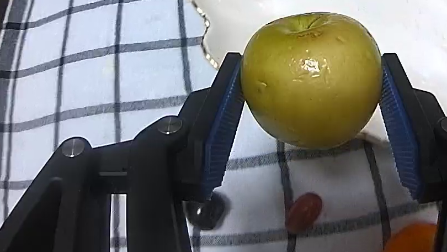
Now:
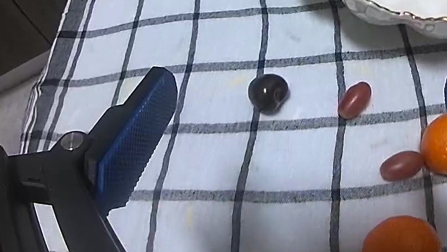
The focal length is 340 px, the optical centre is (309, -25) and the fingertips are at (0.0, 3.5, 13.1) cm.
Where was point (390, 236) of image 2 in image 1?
out of view
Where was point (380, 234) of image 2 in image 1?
out of view
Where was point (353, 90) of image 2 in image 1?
[301, 202]
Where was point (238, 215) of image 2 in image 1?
out of view
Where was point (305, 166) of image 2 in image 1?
out of view
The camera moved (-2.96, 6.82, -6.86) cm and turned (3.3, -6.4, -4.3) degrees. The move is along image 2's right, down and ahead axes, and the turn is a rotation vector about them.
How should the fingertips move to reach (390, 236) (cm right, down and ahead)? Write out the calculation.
Match in image 1: out of view, so can't triangulate
Depth by eye ≈ 14.4 cm
Right of the camera ≈ 4.6 cm
Down from the camera ≈ 14.5 cm
Offset = (right, down, depth) - fingertips = (4.6, 14.5, 14.4) - (0.0, 3.5, 13.1) = (4.6, 11.0, 1.3) cm
Between the fingers? no
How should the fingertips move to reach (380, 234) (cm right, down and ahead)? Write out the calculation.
Match in image 1: out of view, so can't triangulate
Depth by eye ≈ 14.8 cm
Right of the camera ≈ 4.0 cm
Down from the camera ≈ 14.6 cm
Offset = (right, down, depth) - fingertips = (4.0, 14.6, 14.8) - (0.0, 3.5, 13.1) = (4.0, 11.1, 1.7) cm
Between the fingers? no
